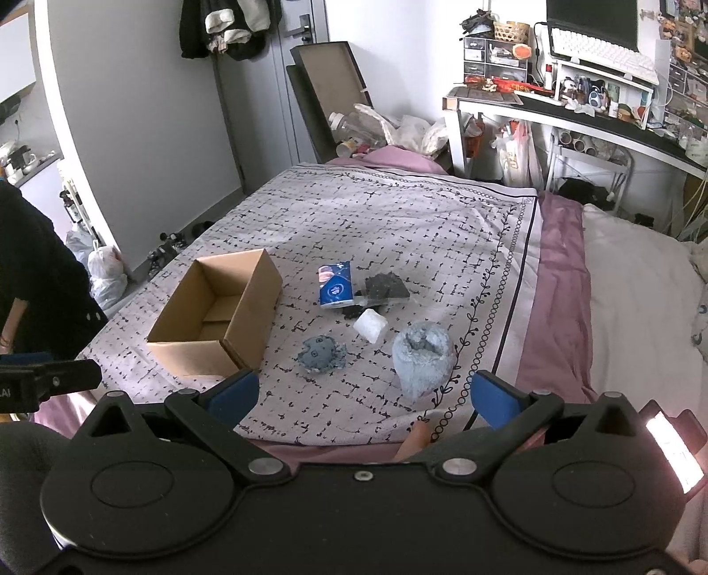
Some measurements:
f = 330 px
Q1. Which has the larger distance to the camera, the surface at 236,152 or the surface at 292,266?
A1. The surface at 236,152.

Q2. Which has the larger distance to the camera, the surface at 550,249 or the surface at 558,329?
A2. The surface at 550,249.

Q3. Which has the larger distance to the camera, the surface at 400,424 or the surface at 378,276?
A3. The surface at 378,276.

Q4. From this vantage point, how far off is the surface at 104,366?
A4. Roughly 47.7 centimetres.

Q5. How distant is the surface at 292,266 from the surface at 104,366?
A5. Roughly 43.2 centimetres.

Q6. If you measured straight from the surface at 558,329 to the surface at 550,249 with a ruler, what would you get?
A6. Roughly 22.6 centimetres.

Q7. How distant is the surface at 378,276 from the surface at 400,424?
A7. Roughly 24.4 centimetres.

